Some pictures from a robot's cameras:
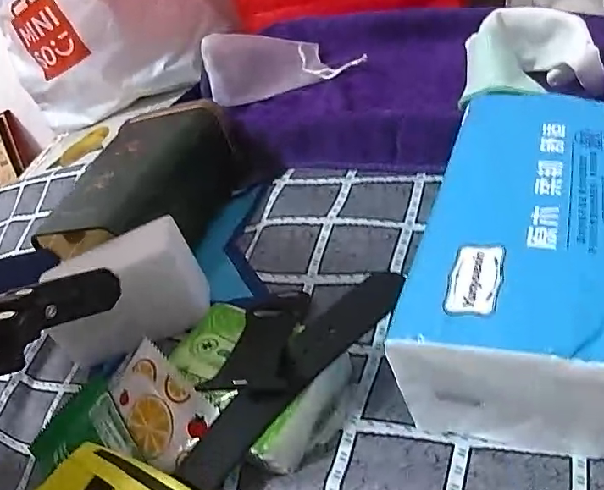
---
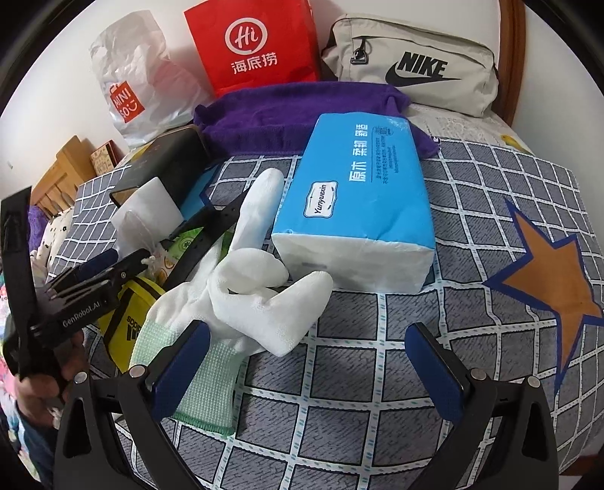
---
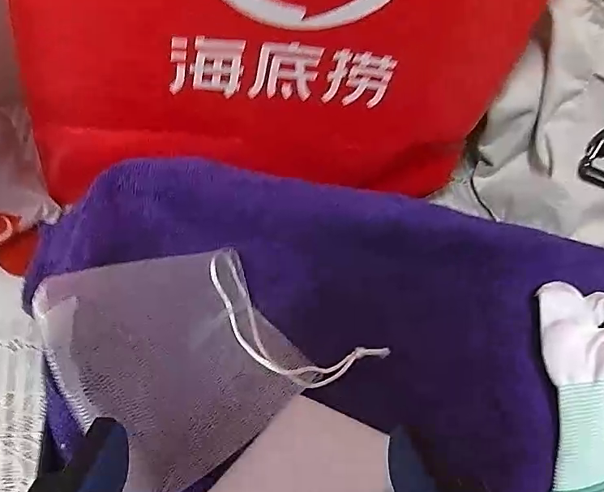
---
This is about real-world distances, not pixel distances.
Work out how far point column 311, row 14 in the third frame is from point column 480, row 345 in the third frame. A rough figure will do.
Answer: 18 centimetres
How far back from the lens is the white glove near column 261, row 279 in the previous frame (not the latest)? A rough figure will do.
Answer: 12 centimetres
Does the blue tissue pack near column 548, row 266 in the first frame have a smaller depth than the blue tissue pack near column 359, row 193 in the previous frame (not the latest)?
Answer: no
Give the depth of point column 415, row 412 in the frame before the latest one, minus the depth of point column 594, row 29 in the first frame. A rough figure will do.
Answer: -24 centimetres
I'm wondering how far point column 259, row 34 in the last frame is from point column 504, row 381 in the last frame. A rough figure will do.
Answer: 20 centimetres
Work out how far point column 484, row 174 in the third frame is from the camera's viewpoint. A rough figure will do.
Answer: 32 centimetres
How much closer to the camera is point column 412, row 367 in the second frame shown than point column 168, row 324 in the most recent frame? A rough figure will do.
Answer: 7 centimetres
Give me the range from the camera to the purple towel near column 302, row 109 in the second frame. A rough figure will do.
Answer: 32 centimetres
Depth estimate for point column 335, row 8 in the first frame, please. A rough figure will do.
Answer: 48 centimetres
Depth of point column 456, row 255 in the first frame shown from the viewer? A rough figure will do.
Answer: 16 centimetres
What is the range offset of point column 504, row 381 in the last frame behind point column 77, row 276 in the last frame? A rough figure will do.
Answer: 8 centimetres
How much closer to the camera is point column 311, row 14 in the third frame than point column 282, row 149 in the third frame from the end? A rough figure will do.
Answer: 15 centimetres
